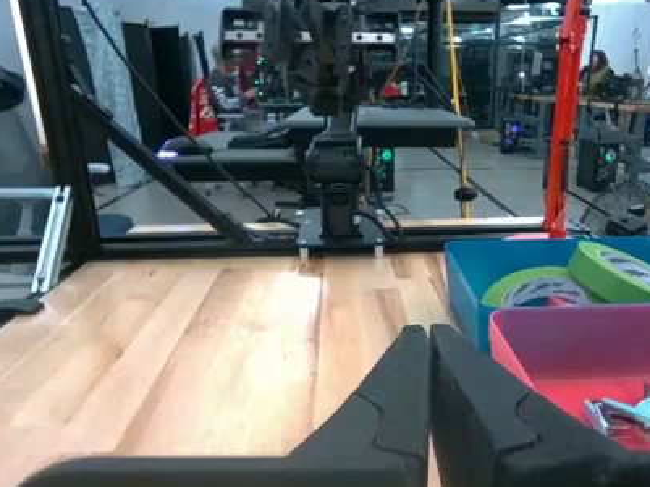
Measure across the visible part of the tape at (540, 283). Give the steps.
True span ≈ 8.9 cm
Edges: (488, 288), (579, 285)
Apparent span = √((579 − 488)² + (288 − 285)²) = 91 px
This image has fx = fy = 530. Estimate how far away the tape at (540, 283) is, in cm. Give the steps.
Depth = focal length × true span / apparent span = 530 × 8.9 / 91 = 51.8 cm
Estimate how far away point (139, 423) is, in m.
0.395
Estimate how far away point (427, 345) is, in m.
0.094
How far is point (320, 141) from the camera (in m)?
0.720
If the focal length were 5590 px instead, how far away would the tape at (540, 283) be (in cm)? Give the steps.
Depth = focal length × true span / apparent span = 5590 × 8.9 / 91 = 546.7 cm
